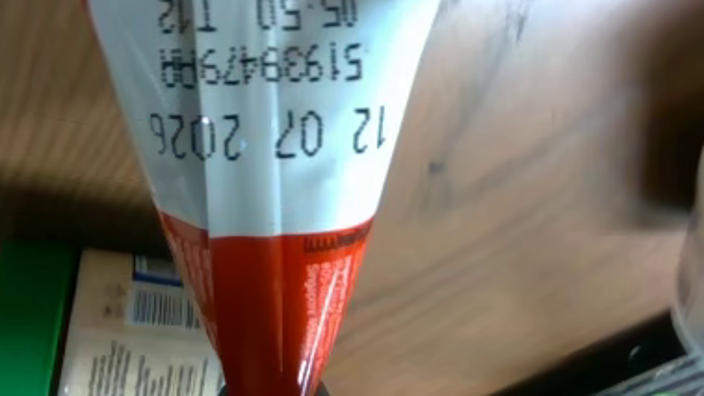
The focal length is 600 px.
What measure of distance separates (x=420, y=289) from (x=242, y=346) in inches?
7.62

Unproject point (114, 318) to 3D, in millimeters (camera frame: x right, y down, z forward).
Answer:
(-69, 35, 167)

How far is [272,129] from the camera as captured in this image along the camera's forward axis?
60 mm

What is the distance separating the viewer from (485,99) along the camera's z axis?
0.18m

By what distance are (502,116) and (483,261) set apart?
78mm

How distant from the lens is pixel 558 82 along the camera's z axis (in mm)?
176

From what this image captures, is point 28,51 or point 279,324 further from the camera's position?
point 28,51

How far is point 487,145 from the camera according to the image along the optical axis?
19.2 centimetres

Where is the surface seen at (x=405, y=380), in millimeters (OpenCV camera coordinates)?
(28, 98, 330)

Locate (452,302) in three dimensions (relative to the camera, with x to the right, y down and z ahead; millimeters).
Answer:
(42, 45, 268)

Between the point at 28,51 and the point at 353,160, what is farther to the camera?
the point at 28,51

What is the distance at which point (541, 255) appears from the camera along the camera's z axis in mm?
246

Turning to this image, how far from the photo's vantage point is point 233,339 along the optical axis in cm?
6.7

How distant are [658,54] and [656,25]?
0.01 m

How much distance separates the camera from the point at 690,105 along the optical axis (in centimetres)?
19.2

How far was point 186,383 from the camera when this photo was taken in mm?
171

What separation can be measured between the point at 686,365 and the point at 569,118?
0.18m

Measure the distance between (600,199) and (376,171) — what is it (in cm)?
17.7

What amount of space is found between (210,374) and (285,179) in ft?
0.43

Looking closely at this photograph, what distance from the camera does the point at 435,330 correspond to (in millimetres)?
287

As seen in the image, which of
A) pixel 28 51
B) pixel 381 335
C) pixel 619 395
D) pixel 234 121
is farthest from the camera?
pixel 619 395

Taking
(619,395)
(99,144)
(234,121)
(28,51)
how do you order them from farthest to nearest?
(619,395), (99,144), (28,51), (234,121)
